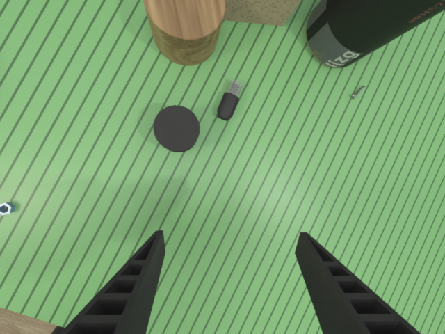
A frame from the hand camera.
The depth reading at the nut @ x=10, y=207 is 177 mm.
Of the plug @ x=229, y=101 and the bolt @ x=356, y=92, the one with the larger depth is the bolt.
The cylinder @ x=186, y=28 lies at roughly 158 mm from the camera.
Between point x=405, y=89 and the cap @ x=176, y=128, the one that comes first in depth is the cap @ x=176, y=128.
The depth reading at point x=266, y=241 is 223 mm.
